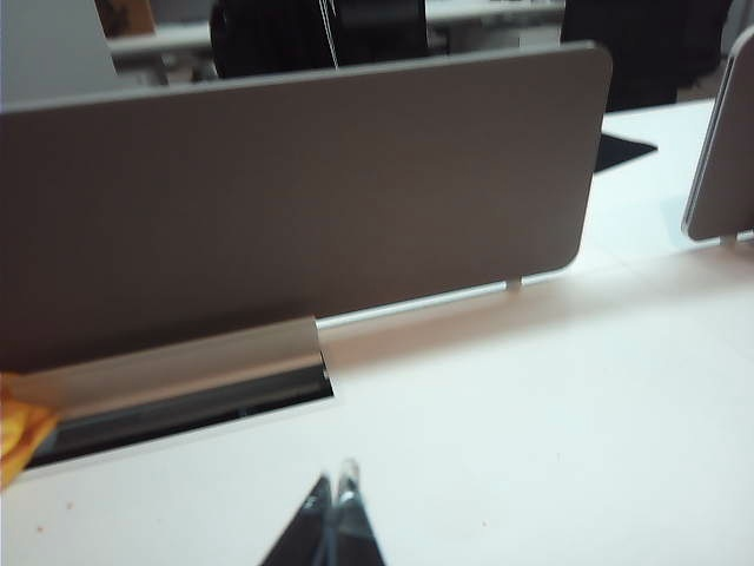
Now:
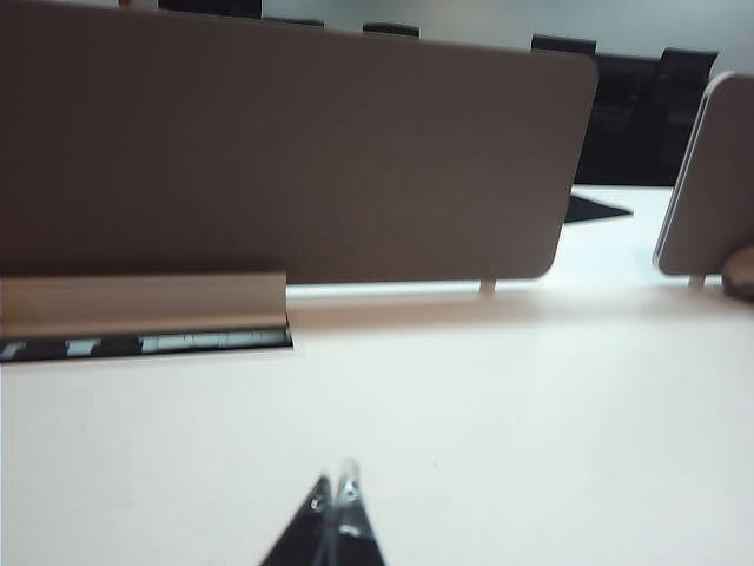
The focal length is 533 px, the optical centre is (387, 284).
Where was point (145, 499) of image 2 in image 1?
out of view
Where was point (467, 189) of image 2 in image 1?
[482, 200]
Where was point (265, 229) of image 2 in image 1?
[286, 276]
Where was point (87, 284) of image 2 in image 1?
[128, 360]
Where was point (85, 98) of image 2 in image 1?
[87, 193]
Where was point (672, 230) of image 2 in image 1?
[700, 197]
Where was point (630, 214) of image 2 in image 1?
[655, 148]
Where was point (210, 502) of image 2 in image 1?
out of view
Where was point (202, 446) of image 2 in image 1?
[266, 532]
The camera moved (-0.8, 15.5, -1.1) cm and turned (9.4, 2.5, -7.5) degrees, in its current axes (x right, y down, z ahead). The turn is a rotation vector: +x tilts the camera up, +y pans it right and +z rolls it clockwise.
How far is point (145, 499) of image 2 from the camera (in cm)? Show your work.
In image 1: out of view, so can't triangulate
Depth by eye ≈ 41.4 cm
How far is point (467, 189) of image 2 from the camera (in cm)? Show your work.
In image 1: (482, 200)
Lens distortion: small
Without the rotation = (482, 200) rotated by (-9.4, -2.5, 7.5) degrees = (462, 300)
Parallax in y = 300 − 189 = 111 px
Pixels from centre = 300 − 284 = 16 px
Depth = (focal length × move down − pixels from centre × move ahead) ÷ parallax = (533 × 15.5 − 16 × (-1.1)) ÷ 111 = (8261.5 − (-17.6)) ÷ 111 = 8279.1 ÷ 111 = 74.6 cm
